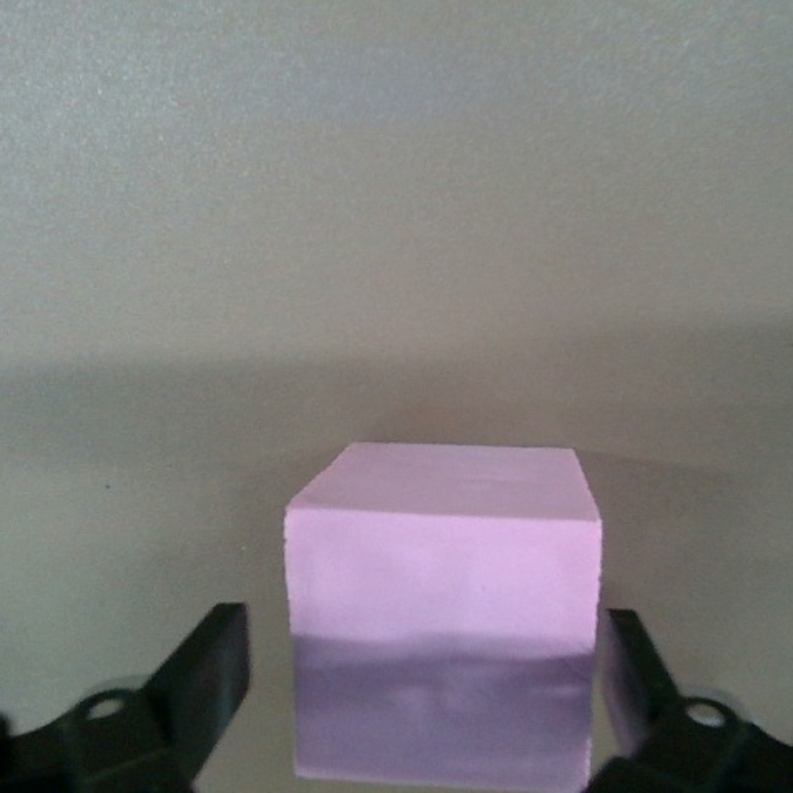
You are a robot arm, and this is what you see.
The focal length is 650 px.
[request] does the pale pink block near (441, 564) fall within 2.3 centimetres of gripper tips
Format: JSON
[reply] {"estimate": false}
